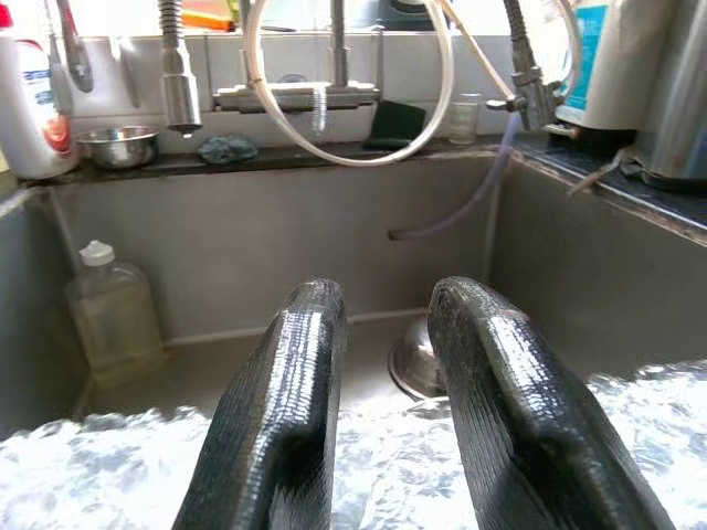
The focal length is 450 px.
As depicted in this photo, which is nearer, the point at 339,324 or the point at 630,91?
the point at 339,324

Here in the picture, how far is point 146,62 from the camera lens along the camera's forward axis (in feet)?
1.58

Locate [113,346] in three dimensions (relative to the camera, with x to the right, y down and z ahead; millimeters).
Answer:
(-273, 94, 486)

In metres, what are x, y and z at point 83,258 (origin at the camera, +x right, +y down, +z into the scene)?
(-0.281, -0.003, 0.444)

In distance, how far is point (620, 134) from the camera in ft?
1.57

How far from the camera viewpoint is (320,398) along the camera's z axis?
0.06m

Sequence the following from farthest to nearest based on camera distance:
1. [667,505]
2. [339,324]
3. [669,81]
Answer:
[669,81]
[667,505]
[339,324]

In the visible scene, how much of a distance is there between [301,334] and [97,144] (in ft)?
1.59

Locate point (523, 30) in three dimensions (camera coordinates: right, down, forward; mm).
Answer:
(142, -200, 376)

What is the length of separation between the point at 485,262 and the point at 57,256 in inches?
20.28

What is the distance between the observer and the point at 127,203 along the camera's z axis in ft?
1.60

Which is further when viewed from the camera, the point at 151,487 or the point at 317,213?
the point at 317,213

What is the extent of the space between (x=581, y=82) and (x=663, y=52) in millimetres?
106

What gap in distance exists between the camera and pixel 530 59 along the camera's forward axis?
383mm

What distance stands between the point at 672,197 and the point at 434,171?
0.25 metres

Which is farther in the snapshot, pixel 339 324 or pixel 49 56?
pixel 49 56

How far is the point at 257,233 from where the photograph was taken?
1.744 ft

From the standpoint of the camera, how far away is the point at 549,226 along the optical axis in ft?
1.55

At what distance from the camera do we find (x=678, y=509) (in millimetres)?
109

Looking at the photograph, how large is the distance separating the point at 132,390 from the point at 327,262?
27.2cm

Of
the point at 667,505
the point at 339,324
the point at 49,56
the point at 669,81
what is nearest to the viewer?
the point at 339,324

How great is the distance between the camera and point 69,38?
44.5cm

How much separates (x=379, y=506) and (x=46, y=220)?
18.97 inches
